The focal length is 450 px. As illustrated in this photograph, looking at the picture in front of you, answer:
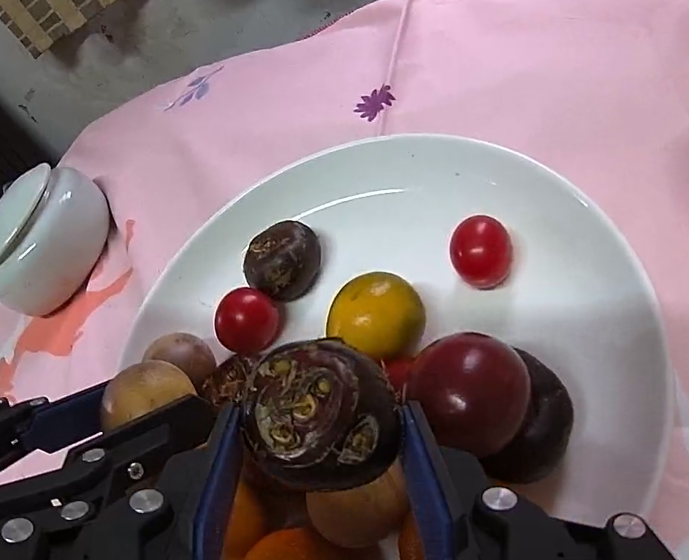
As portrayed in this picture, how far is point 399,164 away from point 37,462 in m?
0.312

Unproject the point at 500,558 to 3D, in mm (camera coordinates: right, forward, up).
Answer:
(27, 61, -46)

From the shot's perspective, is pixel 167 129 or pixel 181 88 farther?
pixel 181 88

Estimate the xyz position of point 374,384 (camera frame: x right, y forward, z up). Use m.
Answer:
(0.008, 0.110, -0.026)

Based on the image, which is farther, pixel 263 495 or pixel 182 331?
pixel 182 331

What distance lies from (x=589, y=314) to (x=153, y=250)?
274 millimetres

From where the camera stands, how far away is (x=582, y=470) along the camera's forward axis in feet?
0.445

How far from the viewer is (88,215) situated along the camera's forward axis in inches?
12.78

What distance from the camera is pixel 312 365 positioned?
11.0cm

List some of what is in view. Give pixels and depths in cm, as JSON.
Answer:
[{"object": "dark wrinkled fruit", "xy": [318, 411], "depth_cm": 10.4}]

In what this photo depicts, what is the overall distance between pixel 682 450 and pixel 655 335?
0.163ft

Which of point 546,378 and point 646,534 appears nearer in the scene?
point 646,534

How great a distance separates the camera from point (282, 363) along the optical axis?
112 millimetres

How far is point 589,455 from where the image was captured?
0.449ft

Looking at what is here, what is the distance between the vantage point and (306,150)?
0.925ft

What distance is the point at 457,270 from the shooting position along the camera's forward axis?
0.617 ft

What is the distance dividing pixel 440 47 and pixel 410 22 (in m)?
0.052

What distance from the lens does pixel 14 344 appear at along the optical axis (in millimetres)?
342
